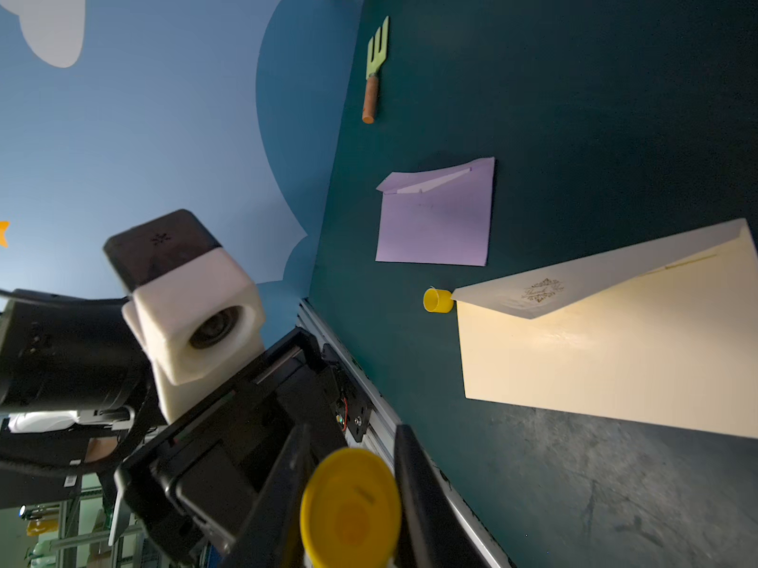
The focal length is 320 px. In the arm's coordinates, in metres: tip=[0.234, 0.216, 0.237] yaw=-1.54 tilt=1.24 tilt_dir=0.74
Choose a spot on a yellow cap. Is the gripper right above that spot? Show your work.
Yellow cap: pixel (349, 503)
Where the gripper would land: (684, 418)
Gap right in the picture ≈ 0.017 m (as if seen from straight overhead; perspective puts the point's pixel left of the landing spot)
Gap up in the picture ≈ -0.007 m
Picture right, in the arm's axes = (cos(yaw), sin(yaw)) = (cos(-1.54), sin(-1.54)) = (0.031, -1.000)
Picture up, in the arm's axes = (-sin(yaw), cos(yaw)) = (1.000, 0.031)
Move = gap right × picture right + gap up × picture up = 0.017 × (0.031, -1.000) + (-0.007) × (1.000, 0.031) = (-0.006, -0.017) m
Target = tip + move = (0.234, 0.216) + (-0.006, -0.017) = (0.228, 0.199) m
Distance to move = √((-0.006)² + (-0.017)²) = 0.018 m
Lined up (within 0.02 m)? 0.018 < 0.02, so yes
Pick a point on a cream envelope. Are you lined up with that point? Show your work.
Cream envelope: pixel (640, 332)
Where the gripper would land: (684, 418)
Gap right in the picture ≈ -0.008 m
Gap up in the picture ≈ 0.050 m
Picture right, in the arm's axes = (cos(yaw), sin(yaw)) = (cos(-1.54), sin(-1.54)) = (0.031, -1.000)
Picture up, in the arm's axes = (-sin(yaw), cos(yaw)) = (1.000, 0.031)
Move = gap right × picture right + gap up × picture up = -0.008 × (0.031, -1.000) + 0.050 × (1.000, 0.031) = (0.050, 0.010) m
Target = tip + move = (0.234, 0.216) + (0.050, 0.010) = (0.284, 0.226) m
Distance to move = √(0.050² + 0.010²) = 0.051 m
Lined up (within 0.02 m)? 0.051 ≥ 0.02, so no
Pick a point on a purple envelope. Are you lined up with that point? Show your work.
Purple envelope: pixel (435, 214)
Where the gripper would land: (684, 418)
Gap right in the picture ≈ -0.181 m
Gap up in the picture ≈ 0.215 m
Picture right, in the arm's axes = (cos(yaw), sin(yaw)) = (cos(-1.54), sin(-1.54)) = (0.031, -1.000)
Picture up, in the arm's axes = (-sin(yaw), cos(yaw)) = (1.000, 0.031)
Move = gap right × picture right + gap up × picture up = -0.181 × (0.031, -1.000) + 0.215 × (1.000, 0.031) = (0.209, 0.188) m
Target = tip + move = (0.234, 0.216) + (0.209, 0.188) = (0.443, 0.404) m
Distance to move = √(0.209² + 0.188²) = 0.281 m
Lined up (within 0.02 m)? 0.281 ≥ 0.02, so no
